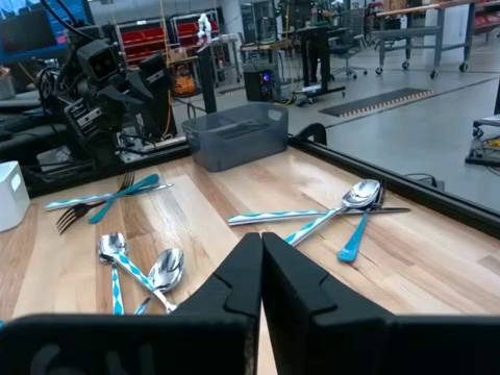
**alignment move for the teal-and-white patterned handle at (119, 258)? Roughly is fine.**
14 cm left; 16 cm down

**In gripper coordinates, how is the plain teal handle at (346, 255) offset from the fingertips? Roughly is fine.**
11 cm right; 14 cm down; 21 cm forward

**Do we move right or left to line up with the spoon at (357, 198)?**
right

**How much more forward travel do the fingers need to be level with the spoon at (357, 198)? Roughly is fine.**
31 cm

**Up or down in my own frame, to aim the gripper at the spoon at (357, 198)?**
down

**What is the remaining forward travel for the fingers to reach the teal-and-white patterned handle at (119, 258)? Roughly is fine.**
25 cm

